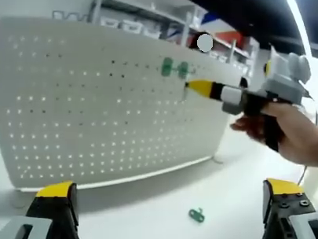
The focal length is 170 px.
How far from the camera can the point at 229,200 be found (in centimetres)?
42.5

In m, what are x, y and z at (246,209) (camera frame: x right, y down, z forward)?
(0.245, 0.267, 0.386)

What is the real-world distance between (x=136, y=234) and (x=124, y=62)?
0.353 meters

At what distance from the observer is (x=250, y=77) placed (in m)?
4.576

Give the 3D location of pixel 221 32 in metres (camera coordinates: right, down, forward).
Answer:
(1.654, -2.300, 3.764)

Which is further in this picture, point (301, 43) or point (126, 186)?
point (301, 43)

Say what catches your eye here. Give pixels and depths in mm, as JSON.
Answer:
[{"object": "white pegboard", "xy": [87, 117], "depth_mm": 315}, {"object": "spare hook", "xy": [197, 215], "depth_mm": 349}]

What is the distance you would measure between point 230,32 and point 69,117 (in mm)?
4858

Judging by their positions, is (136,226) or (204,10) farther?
(204,10)

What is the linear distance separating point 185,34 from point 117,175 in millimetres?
2601

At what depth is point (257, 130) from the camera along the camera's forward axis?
0.779 feet

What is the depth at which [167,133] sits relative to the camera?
45.5 centimetres

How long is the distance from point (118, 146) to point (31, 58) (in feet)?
0.886

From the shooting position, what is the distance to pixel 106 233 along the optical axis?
0.273 meters

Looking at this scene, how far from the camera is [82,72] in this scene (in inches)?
10.81

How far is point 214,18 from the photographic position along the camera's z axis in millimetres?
3548

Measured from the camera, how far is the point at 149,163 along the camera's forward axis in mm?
468

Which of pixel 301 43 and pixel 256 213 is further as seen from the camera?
pixel 301 43
